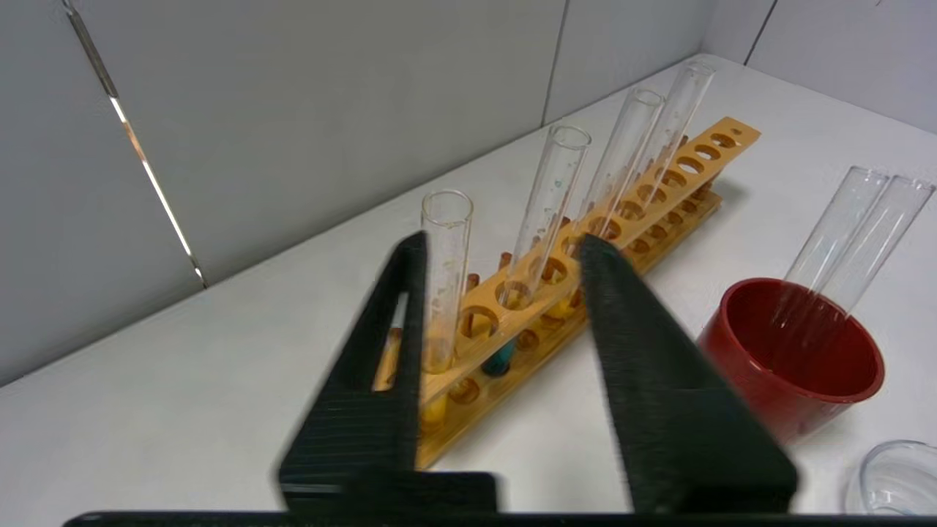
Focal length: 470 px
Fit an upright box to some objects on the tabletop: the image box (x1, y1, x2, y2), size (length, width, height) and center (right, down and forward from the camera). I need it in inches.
red cup: [698, 278, 884, 444]; [3.2, 3.1, 3.6]; [6.9, 2.7, 11.3] in

